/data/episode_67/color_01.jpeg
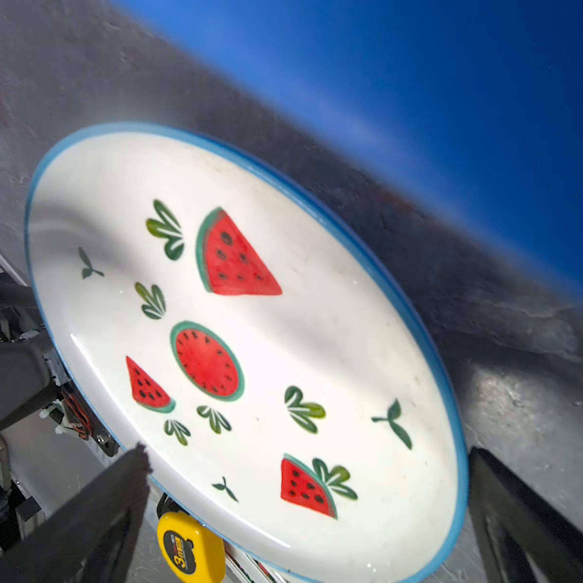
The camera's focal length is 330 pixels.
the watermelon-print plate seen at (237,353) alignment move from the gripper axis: 0.027 meters to the left and 0.001 meters up.
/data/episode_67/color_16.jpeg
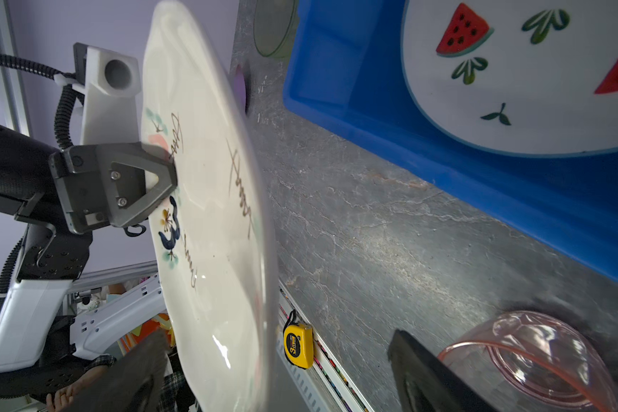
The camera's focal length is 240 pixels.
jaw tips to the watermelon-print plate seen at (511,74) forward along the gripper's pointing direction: 0.118 meters.
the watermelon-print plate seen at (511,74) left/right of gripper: Right.
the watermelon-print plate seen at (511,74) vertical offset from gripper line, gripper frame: 0.089 meters up.
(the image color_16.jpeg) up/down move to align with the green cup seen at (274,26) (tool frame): 0.137 meters up.
